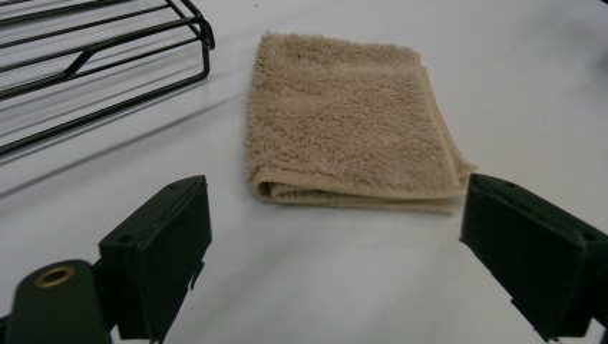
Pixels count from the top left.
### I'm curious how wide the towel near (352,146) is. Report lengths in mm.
126 mm

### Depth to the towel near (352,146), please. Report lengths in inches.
7.0 in

